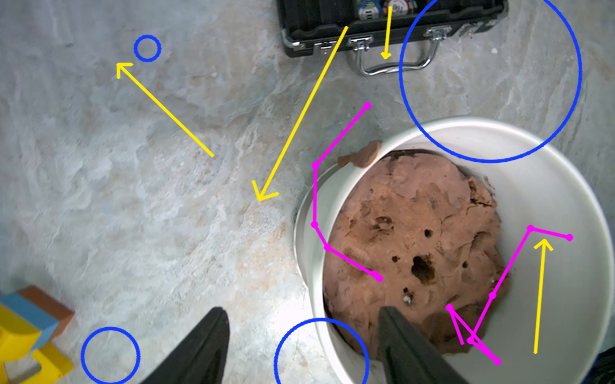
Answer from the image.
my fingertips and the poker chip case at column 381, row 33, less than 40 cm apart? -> yes
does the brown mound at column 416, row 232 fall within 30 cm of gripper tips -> yes
